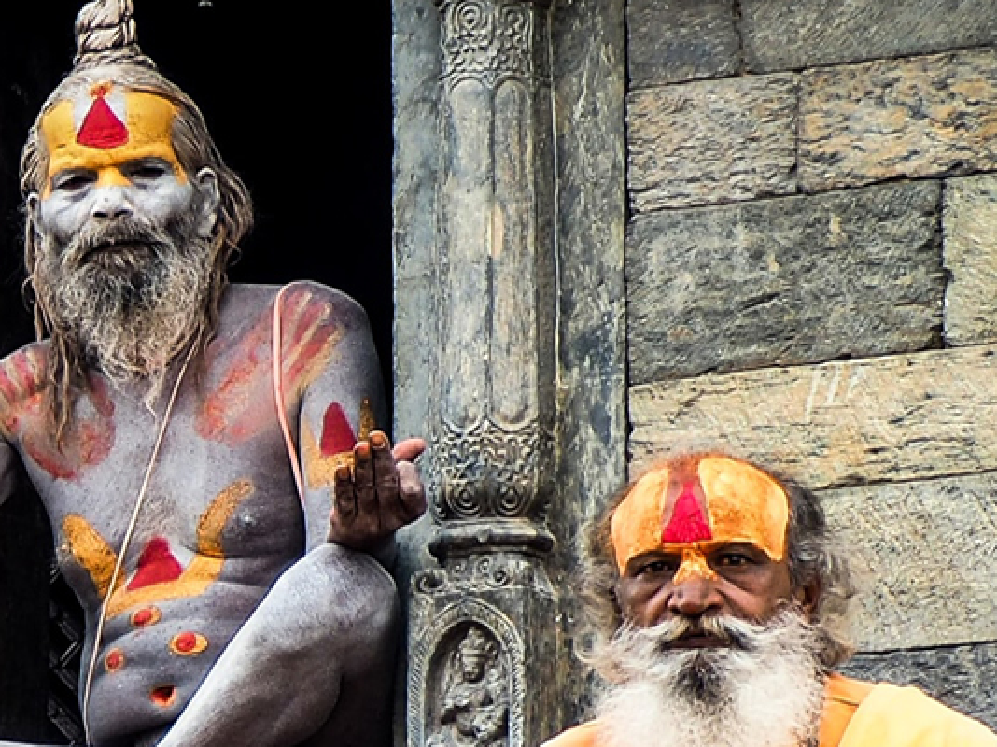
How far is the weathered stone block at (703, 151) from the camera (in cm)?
787.1
